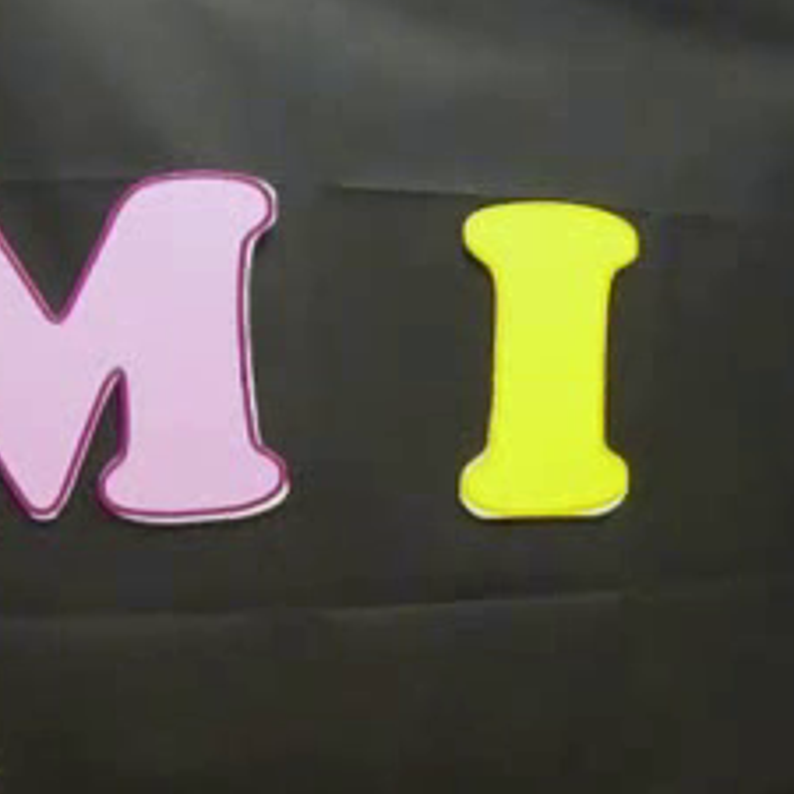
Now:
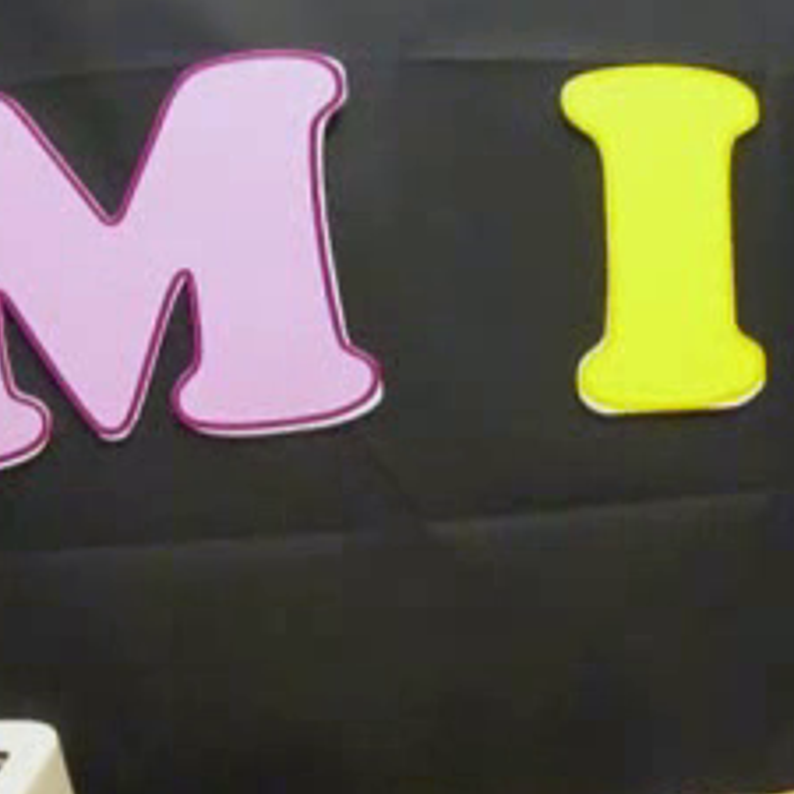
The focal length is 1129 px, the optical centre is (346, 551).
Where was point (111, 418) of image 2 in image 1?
[42, 499]
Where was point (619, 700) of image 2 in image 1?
[481, 770]
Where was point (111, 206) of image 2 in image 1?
[57, 305]
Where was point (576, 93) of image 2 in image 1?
[478, 226]
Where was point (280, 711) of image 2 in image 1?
[176, 770]
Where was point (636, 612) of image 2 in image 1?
[500, 691]
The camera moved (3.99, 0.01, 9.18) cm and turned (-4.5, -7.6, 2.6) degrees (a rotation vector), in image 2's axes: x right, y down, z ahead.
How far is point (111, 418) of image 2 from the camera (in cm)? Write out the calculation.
In image 1: (42, 499)
Lens distortion: too large to triangulate
Depth by eye ≈ 76.8 cm
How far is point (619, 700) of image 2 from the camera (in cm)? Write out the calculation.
In image 1: (481, 770)
Lens distortion: too large to triangulate
Depth by eye ≈ 87.7 cm
